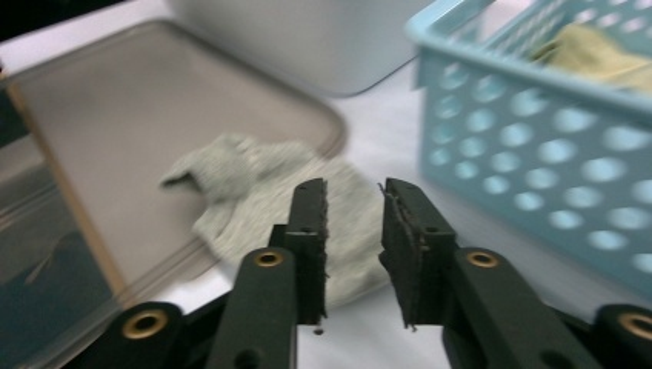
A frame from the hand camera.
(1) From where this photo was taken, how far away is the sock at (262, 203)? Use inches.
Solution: 6.7 in
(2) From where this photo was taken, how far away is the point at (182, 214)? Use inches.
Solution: 7.5 in
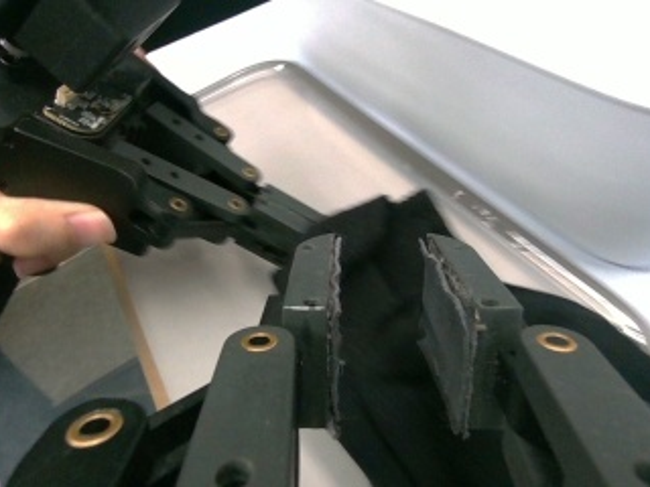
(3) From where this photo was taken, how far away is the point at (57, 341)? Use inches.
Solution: 8.2 in
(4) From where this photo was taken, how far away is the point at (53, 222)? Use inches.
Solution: 5.5 in
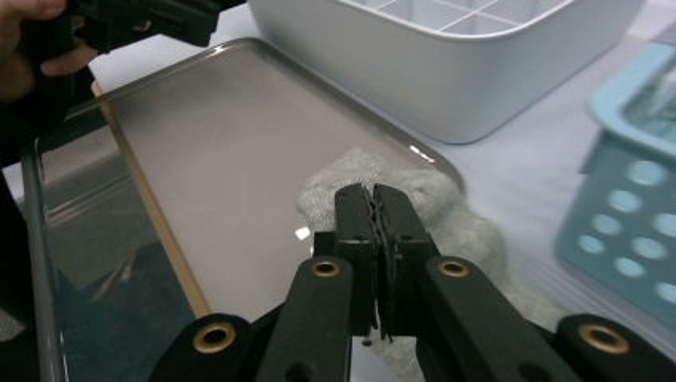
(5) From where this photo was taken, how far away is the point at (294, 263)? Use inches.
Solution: 7.4 in
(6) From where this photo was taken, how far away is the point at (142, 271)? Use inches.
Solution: 7.7 in
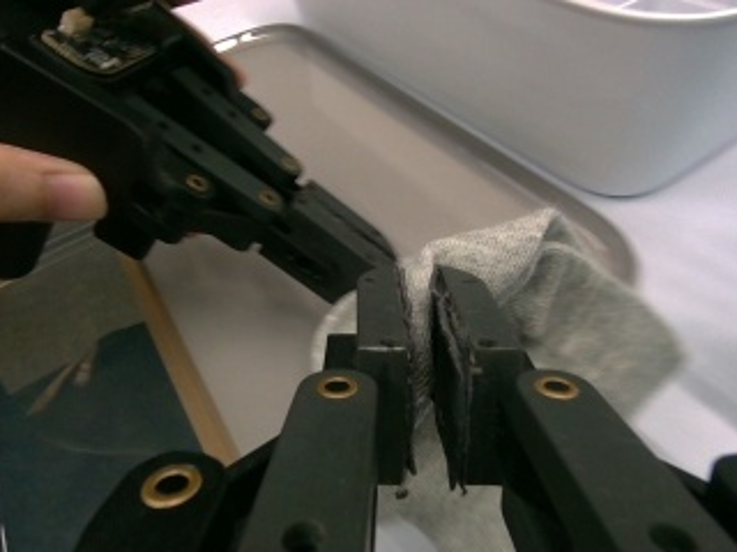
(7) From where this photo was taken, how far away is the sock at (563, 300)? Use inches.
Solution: 4.1 in
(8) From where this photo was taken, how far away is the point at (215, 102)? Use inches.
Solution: 6.2 in
